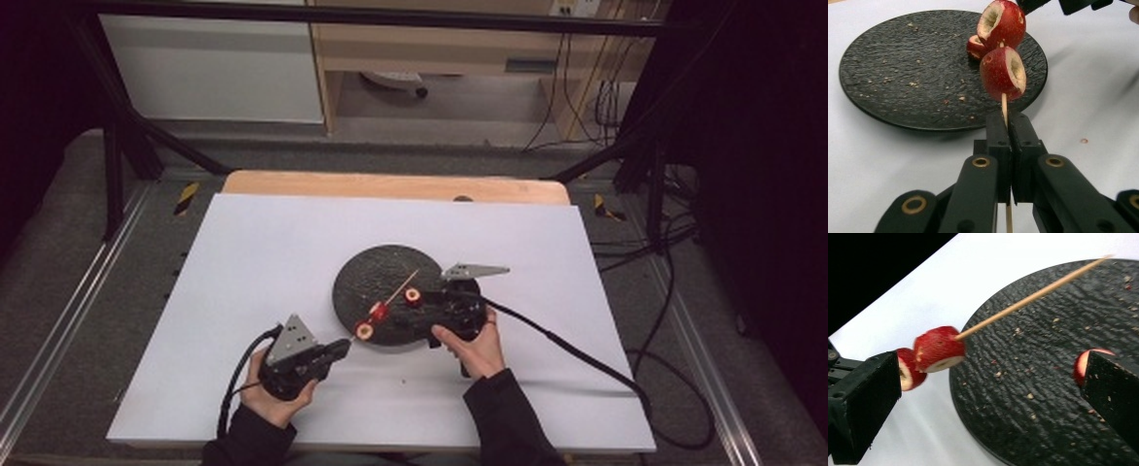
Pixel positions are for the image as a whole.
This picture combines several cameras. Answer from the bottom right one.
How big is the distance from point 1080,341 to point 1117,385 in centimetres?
10.8

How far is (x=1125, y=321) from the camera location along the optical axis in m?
0.17

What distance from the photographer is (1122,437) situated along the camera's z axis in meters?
0.08

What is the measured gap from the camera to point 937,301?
13.59 inches

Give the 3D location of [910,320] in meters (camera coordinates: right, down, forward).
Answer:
(-0.121, -0.047, 0.342)

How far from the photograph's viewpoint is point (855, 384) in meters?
0.07

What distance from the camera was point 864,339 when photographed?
1.213 ft

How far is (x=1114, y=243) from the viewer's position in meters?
0.26

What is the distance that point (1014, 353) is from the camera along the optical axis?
0.660 ft

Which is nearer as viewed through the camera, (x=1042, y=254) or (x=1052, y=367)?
(x=1052, y=367)

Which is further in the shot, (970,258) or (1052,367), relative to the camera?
(970,258)

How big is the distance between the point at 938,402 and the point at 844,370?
0.302 ft

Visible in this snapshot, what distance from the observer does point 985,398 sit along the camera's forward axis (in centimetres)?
17.7

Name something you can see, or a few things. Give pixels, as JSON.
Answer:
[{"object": "skewer", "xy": [1033, 296]}]

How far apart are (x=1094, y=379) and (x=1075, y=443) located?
0.06m

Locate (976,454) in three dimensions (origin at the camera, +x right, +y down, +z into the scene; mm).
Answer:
(-6, 84, 168)

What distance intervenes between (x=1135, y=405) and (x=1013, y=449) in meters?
0.09

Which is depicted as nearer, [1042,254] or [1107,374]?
[1107,374]
